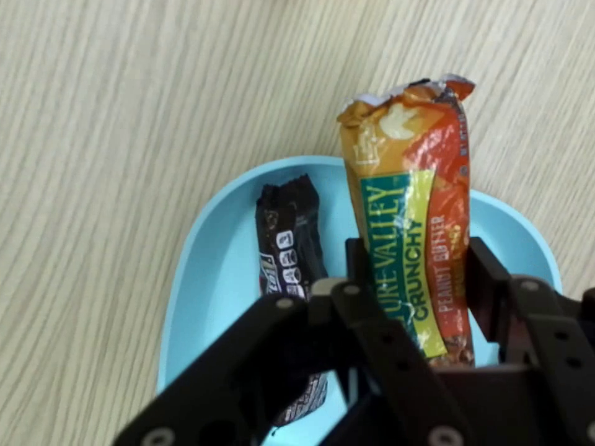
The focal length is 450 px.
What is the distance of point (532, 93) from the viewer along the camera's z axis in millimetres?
215

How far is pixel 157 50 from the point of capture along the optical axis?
21.8cm

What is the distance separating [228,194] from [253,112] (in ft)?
0.156

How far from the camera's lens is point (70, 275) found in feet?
0.810

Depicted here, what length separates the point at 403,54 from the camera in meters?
0.213

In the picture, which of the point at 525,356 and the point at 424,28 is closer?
the point at 525,356

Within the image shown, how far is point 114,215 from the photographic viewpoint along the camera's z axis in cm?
23.8

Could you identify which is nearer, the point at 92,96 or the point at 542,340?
the point at 542,340

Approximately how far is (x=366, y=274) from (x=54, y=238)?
17.5cm

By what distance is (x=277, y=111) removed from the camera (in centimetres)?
22.2

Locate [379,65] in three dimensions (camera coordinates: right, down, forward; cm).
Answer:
(4.0, -7.6, 21.5)

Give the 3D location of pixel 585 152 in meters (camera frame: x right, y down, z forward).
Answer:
(0.147, -0.036, 0.220)

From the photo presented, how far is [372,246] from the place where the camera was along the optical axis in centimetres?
14.7

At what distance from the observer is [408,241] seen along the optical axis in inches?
5.67

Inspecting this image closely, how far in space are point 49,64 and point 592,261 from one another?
0.957 feet

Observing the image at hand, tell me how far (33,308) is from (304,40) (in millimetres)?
198

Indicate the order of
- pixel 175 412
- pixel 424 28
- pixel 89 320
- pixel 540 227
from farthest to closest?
pixel 89 320, pixel 540 227, pixel 424 28, pixel 175 412

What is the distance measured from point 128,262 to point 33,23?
0.396 ft

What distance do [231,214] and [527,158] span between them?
15.1 centimetres

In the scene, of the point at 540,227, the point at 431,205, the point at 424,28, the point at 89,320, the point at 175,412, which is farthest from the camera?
the point at 89,320

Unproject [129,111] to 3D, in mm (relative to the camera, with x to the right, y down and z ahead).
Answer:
(-81, -54, 225)

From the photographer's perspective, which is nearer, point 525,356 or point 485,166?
point 525,356

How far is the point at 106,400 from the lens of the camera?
0.264 meters
